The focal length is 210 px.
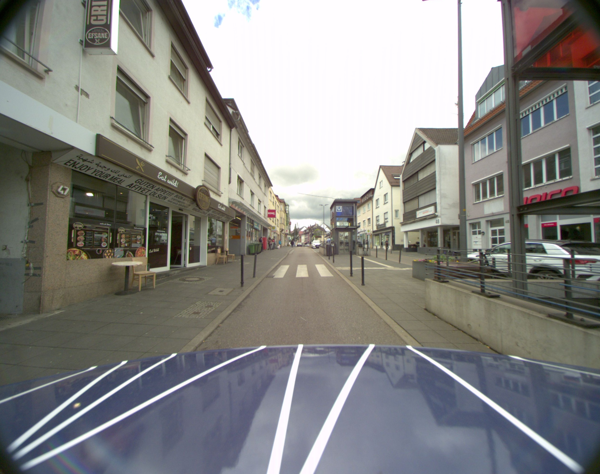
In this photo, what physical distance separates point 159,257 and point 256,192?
14.8 metres

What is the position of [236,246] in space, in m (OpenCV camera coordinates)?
(-5.37, 0.61, 17.62)

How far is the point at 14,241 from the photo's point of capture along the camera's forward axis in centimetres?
378

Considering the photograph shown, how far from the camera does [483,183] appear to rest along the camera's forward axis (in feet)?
51.0

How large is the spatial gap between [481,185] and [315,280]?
14.8 metres

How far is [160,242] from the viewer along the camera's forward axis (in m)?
7.44

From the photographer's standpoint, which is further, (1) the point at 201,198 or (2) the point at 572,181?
(2) the point at 572,181

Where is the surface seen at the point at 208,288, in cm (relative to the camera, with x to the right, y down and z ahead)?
(-295, 157, 668)

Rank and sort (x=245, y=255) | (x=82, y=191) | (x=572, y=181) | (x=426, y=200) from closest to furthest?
(x=82, y=191), (x=572, y=181), (x=245, y=255), (x=426, y=200)

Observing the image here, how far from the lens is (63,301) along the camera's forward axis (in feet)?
13.7

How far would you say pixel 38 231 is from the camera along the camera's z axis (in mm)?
3780

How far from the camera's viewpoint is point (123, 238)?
558 centimetres

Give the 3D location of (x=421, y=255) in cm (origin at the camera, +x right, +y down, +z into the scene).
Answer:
(1183, 157, 2074)

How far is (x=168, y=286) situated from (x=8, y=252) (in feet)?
10.9

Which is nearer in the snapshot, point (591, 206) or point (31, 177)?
point (591, 206)

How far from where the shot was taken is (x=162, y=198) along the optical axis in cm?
672

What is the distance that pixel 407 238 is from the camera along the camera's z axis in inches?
1030

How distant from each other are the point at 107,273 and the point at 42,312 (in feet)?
4.42

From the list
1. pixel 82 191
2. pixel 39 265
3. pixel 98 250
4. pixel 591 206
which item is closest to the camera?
pixel 591 206

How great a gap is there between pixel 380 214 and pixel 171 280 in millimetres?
32473

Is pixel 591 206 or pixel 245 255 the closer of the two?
pixel 591 206

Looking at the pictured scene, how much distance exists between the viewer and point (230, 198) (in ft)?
45.1

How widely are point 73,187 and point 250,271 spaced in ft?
22.5
